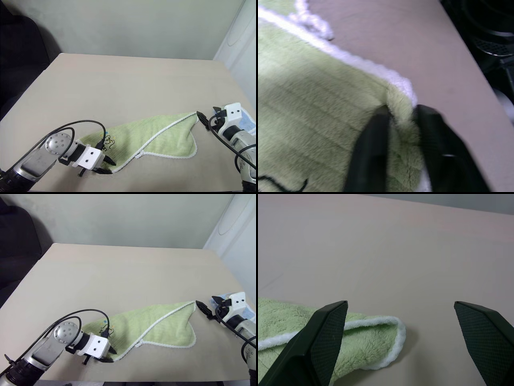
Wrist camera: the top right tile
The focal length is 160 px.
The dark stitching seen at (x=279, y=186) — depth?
81 mm.
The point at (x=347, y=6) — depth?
134 mm.
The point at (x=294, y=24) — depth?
117 mm.
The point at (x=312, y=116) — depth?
92 mm.
